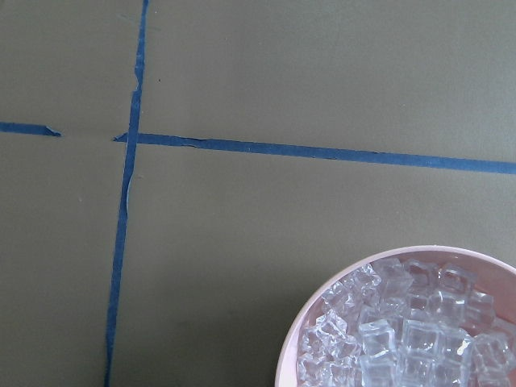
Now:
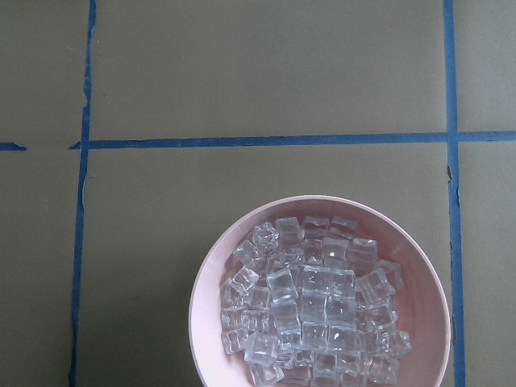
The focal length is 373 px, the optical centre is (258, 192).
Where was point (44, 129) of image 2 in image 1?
[84, 113]
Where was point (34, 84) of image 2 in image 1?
[73, 57]
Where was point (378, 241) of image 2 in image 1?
[497, 297]
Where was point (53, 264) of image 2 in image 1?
[87, 276]
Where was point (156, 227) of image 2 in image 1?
[213, 245]
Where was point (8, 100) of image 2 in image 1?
[40, 73]
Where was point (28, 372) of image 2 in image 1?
out of view
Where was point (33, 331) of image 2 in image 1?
[59, 351]
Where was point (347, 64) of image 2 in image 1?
[461, 73]
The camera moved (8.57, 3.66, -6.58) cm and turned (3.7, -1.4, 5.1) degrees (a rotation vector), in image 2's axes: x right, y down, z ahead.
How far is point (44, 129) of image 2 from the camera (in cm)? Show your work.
Match in image 1: (84, 113)
Lens distortion: small
Without the rotation = (84, 113) rotated by (-3.7, 1.4, -5.1) degrees = (92, 154)
Parallax in x = 92 - 44 = 48 px
Pixels from centre = 92 - 258 = -166 px
Depth = (focal length * move right - pixels from centre * move ahead) / parallax = (373 * 8.57 - (-166) * (-6.58)) / 48 = (3196.61 - 1092.28) / 48 = 2104.33 / 48 = 43.8 cm
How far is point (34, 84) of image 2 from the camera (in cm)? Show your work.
Match in image 1: (73, 57)
Lens distortion: small
Without the rotation = (73, 57) rotated by (-3.7, 1.4, -5.1) degrees = (78, 101)
Parallax in x = 78 - 34 = 44 px
Pixels from centre = 78 - 258 = -180 px
Depth = (focal length * move right - pixels from centre * move ahead) / parallax = (373 * 8.57 - (-180) * (-6.58)) / 44 = (3196.61 - 1184.4) / 44 = 2012.21 / 44 = 45.7 cm
